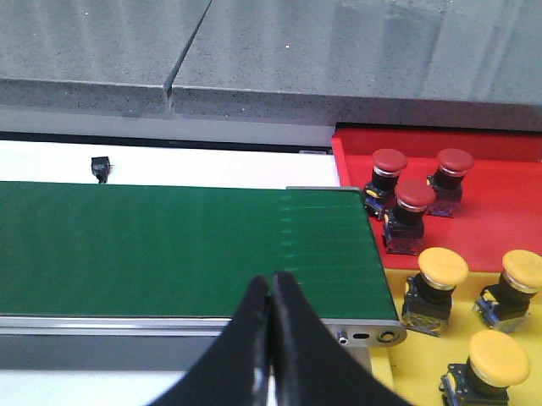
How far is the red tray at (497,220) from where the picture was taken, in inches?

19 in

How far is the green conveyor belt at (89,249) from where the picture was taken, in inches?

13 in

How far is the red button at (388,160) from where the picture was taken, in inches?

18 in

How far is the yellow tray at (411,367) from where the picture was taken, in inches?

14 in

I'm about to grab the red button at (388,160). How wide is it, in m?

0.03 m

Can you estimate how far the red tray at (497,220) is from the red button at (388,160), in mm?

162 mm

